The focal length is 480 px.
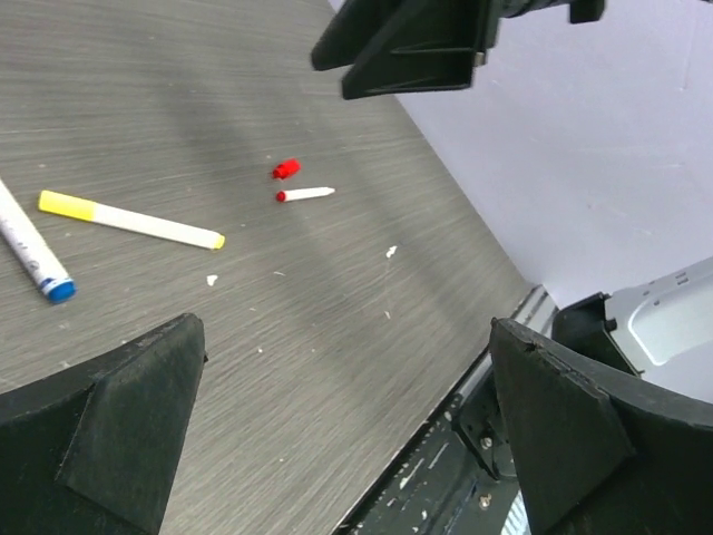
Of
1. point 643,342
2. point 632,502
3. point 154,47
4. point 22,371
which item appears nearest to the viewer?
point 632,502

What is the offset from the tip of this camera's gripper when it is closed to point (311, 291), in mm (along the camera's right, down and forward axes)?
(-36, 2, 268)

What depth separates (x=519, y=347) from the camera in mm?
122

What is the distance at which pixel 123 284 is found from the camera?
304mm

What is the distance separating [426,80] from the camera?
29.3 cm

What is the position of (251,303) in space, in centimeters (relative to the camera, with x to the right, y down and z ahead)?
(-8.0, 2.8, 36.6)

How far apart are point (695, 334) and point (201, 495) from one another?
0.390 meters

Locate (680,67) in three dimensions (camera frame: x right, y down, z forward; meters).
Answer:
(0.410, -0.253, 0.606)

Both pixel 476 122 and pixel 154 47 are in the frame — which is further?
pixel 476 122

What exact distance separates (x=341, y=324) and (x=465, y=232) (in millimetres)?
336

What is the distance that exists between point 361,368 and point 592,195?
48.2 cm

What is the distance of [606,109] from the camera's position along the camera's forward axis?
659 mm

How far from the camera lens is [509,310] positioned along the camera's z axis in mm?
658

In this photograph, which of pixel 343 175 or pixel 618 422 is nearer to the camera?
pixel 618 422

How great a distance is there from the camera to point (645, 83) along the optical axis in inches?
24.73

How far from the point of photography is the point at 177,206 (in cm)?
36.7

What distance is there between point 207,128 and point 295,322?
197 millimetres

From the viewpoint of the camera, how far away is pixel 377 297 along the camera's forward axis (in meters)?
0.475

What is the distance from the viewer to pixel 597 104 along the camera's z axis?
0.663m

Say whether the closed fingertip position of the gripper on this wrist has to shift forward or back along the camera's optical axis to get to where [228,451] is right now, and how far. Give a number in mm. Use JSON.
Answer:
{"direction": "forward", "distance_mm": 146}

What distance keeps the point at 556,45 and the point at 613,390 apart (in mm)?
713

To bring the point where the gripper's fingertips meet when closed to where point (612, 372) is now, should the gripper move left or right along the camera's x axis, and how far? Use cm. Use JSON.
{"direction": "right", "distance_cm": 5.5}

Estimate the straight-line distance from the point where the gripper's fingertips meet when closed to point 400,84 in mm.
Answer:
193

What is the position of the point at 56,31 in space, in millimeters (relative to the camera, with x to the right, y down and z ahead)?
(-236, -185, 374)

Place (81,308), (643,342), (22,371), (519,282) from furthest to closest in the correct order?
(519,282) > (643,342) > (81,308) > (22,371)

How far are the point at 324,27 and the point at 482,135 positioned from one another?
0.966 feet

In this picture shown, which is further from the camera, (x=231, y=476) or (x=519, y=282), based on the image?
(x=519, y=282)
